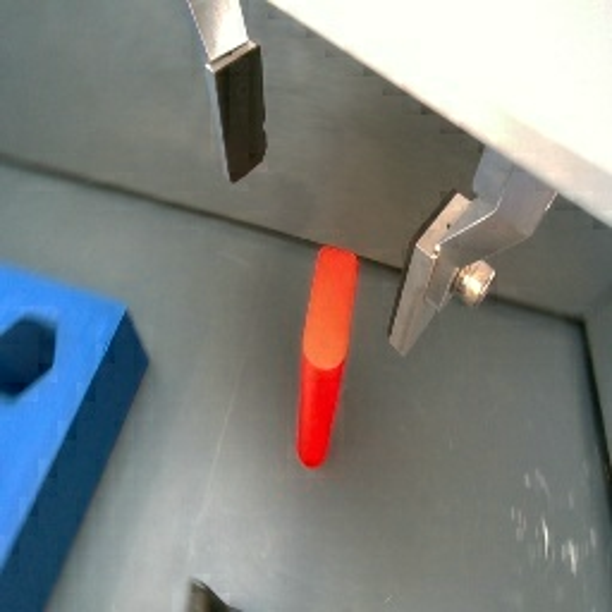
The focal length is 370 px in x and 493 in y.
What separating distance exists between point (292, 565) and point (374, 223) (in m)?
0.198

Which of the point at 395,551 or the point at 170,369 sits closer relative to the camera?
the point at 395,551

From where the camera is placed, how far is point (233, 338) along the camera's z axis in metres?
0.282

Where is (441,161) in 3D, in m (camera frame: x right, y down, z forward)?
(0.111, -0.084, 0.289)

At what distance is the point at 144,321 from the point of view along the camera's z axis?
0.940ft

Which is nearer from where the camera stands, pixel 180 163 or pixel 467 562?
pixel 467 562

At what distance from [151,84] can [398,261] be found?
0.240 metres

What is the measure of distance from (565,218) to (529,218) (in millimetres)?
242

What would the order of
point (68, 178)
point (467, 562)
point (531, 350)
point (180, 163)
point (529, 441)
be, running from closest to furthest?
point (467, 562) < point (529, 441) < point (531, 350) < point (180, 163) < point (68, 178)

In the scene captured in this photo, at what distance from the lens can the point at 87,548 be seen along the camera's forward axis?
8.51 inches

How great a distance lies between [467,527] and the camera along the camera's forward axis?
0.228 m

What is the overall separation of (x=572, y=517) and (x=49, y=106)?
1.577 ft

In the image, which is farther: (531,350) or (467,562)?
(531,350)

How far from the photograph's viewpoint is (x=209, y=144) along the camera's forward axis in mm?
320

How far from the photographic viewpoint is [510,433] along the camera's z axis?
0.255 m

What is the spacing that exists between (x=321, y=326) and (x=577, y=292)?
0.238m

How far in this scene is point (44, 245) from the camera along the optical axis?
31.8 centimetres

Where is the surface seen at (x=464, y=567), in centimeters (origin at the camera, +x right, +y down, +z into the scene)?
(9.8, 11.6, 21.8)

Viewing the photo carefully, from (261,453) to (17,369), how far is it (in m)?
0.161

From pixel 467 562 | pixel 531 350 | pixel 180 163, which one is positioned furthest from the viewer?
pixel 180 163

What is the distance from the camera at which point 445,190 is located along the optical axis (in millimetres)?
291

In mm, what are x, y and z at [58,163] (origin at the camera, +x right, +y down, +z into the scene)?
(-227, -101, 350)

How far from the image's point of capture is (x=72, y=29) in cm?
32.5
